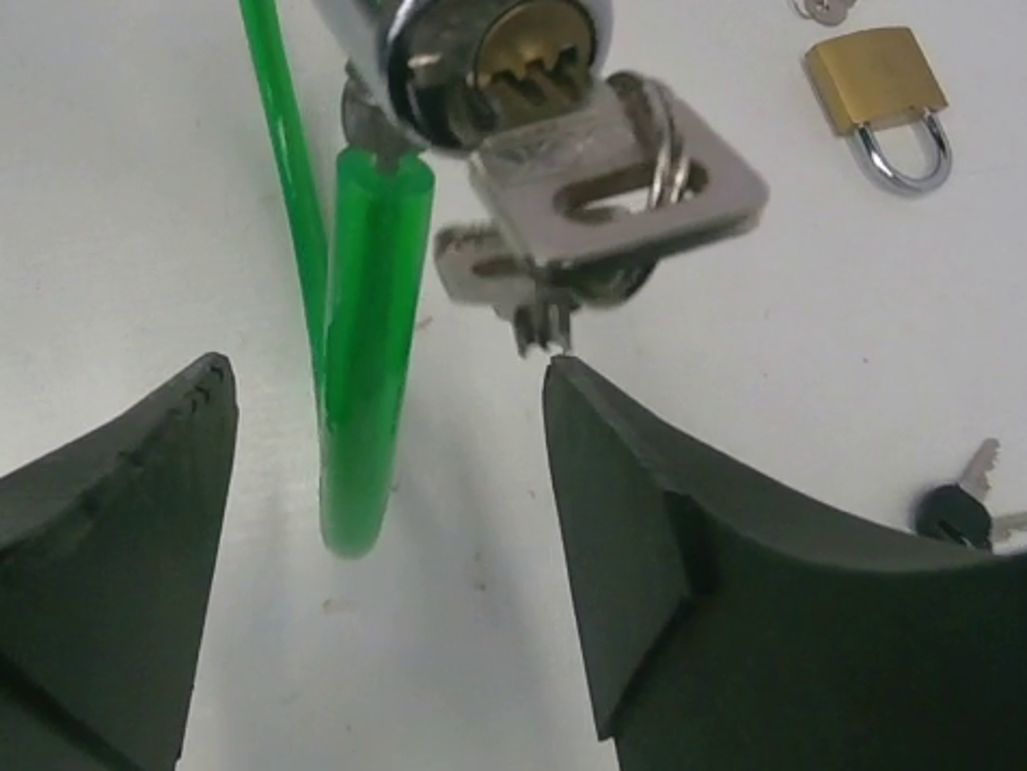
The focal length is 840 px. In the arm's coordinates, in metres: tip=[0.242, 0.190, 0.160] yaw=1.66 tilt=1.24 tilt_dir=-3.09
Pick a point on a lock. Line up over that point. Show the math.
Lock: at (874, 76)
Spot straight below the gripper: (392, 375)
Offset right in the picture ≈ 0.211 m
Offset up in the picture ≈ 0.161 m
Picture right, in the arm's axes = (cos(yaw), sin(yaw)) = (cos(1.66), sin(1.66)) = (-0.089, 0.996)
Picture up, in the arm's axes = (-sin(yaw), cos(yaw)) = (-0.996, -0.089)
Move = offset right · picture right + offset up · picture up = 0.211 · (-0.089, 0.996) + 0.161 · (-0.996, -0.089) = (-0.179, 0.196) m
Goal = tip + move = (0.242, 0.190) + (-0.179, 0.196) = (0.063, 0.386) m
Distance to move = √((-0.179)² + 0.196²) = 0.265 m
Lined up already (within 0.02 m)? 0.265 ≥ 0.02, so no
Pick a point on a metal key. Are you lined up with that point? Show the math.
Metal key: at (825, 5)
Spot straight below the gripper: (392, 375)
Offset right in the picture ≈ 0.206 m
Offset up in the picture ≈ 0.206 m
Picture right, in the arm's axes = (cos(yaw), sin(yaw)) = (cos(1.66), sin(1.66)) = (-0.089, 0.996)
Picture up, in the arm's axes = (-sin(yaw), cos(yaw)) = (-0.996, -0.089)
Move = offset right · picture right + offset up · picture up = 0.206 · (-0.089, 0.996) + 0.206 · (-0.996, -0.089) = (-0.224, 0.187) m
Goal = tip + move = (0.242, 0.190) + (-0.224, 0.187) = (0.018, 0.377) m
Distance to move = √((-0.224)² + 0.187²) = 0.292 m
Lined up (within 0.02 m)? 0.292 ≥ 0.02, so no
